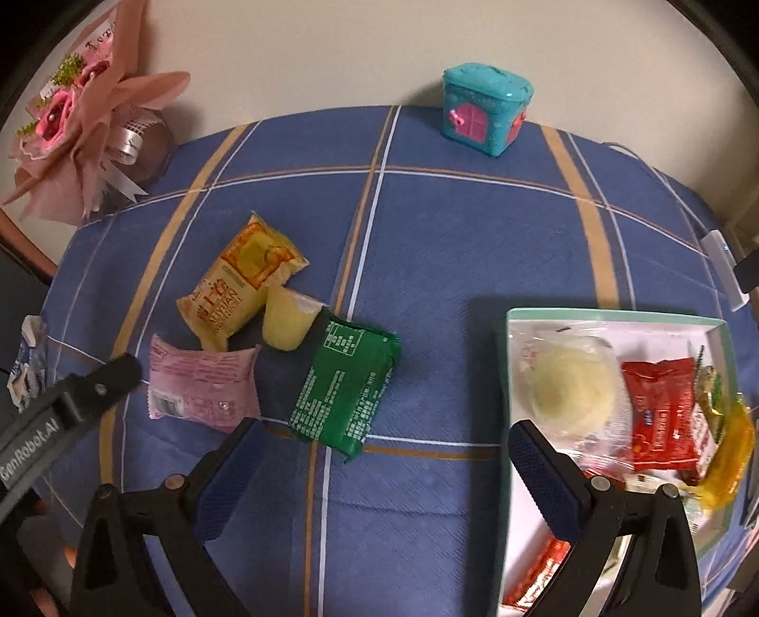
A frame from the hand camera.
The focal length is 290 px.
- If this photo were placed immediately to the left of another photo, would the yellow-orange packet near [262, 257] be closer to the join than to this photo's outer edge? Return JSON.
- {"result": "no"}
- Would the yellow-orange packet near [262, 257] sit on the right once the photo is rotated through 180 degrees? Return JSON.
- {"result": "yes"}
